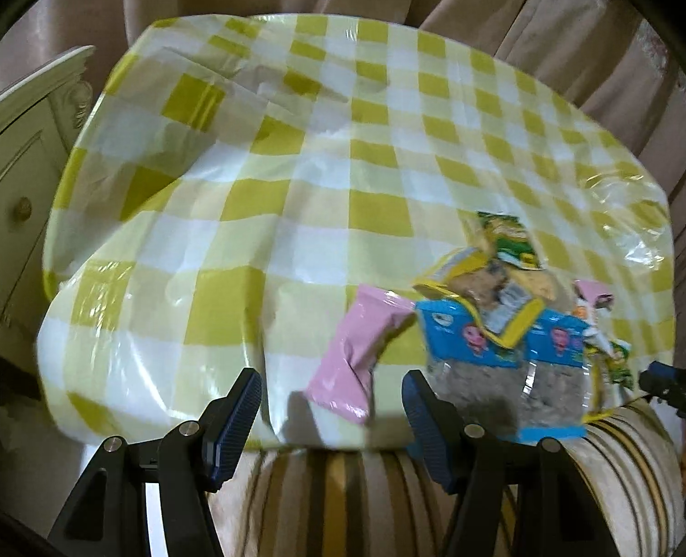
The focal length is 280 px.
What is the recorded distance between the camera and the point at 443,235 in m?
0.241

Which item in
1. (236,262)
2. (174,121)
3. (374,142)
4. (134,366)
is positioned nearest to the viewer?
(134,366)

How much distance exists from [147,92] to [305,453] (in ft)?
1.086

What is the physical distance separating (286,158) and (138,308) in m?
0.206

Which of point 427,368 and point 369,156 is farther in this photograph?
point 369,156

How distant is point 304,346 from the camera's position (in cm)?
16.7

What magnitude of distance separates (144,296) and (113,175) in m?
0.125

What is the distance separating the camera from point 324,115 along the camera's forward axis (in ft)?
1.070

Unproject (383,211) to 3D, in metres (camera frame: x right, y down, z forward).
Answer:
(0.037, -0.060, 0.247)

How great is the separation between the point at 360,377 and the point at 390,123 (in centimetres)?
35.5

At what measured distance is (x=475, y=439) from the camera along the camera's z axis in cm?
6.4

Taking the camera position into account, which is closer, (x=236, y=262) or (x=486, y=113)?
(x=236, y=262)

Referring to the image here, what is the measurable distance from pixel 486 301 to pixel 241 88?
0.320m

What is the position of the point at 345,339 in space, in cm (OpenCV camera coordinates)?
(0.1, 3.3, 15.1)

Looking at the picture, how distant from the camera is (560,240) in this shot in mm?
283

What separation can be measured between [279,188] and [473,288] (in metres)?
0.184

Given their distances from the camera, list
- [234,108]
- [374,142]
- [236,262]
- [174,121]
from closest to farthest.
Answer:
[236,262]
[174,121]
[234,108]
[374,142]

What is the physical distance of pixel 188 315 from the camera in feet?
0.537

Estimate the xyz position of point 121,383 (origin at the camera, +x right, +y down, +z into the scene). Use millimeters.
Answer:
(-144, 65, 130)

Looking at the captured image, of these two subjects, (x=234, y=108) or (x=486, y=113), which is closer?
(x=234, y=108)

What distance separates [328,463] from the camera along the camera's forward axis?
13.3 cm

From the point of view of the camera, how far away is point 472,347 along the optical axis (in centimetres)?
15.1

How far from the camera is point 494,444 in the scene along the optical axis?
2.39 inches
